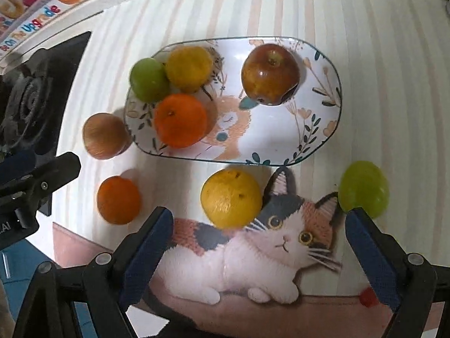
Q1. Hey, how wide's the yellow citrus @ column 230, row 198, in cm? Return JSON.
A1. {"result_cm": 6.1}

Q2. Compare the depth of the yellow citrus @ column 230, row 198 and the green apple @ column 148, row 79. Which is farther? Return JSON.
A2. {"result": "green apple"}

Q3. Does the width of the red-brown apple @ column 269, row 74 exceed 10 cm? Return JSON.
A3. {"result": false}

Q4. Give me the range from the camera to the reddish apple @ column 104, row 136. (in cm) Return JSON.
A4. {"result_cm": 25.9}

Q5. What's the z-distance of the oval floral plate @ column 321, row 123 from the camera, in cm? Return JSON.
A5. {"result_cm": 25.3}

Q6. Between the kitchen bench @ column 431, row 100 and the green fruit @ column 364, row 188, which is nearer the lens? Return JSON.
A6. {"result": "green fruit"}

